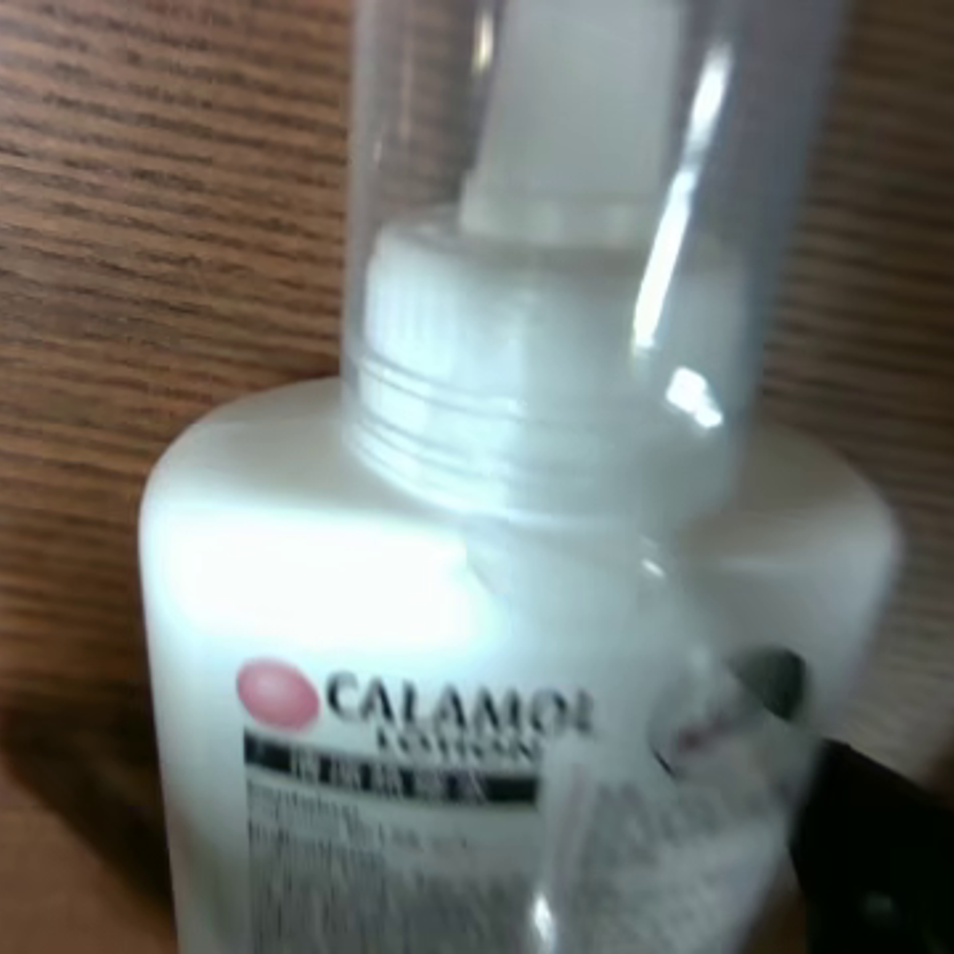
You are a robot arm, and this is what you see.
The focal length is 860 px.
Input: Can you tell me the distance from the gripper's fingers to the bottle located at <433, 637>? (Unit: cm) Tell me briefly.
Output: Distance is 3.8 centimeters.
